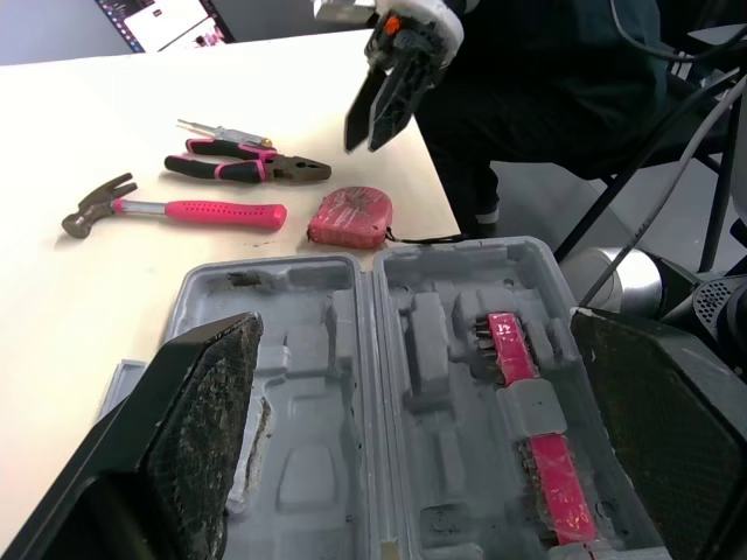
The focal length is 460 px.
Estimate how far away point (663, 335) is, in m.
0.075
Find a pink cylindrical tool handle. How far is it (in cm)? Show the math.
Pixel: (269, 216)
Endpoints: (164, 211), (285, 216)
Span in pixels = sqrt((285 - 164)^2 + (216 - 211)^2) = 121 px
Real span: about 9.9 cm
Distance = focal length * real span / span in pixels = 460 * 9.9 / 121 = 37.6 cm
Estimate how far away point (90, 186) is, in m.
0.416
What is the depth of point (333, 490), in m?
0.205
